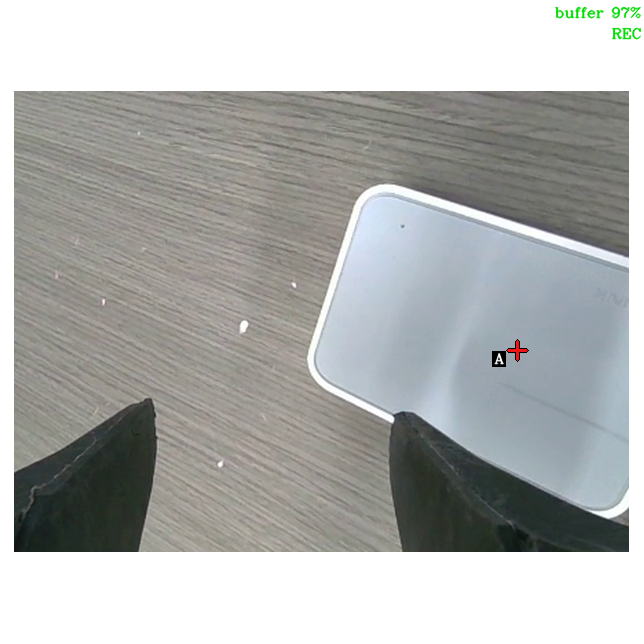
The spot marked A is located 0.075 m from the end effector's fingertips.
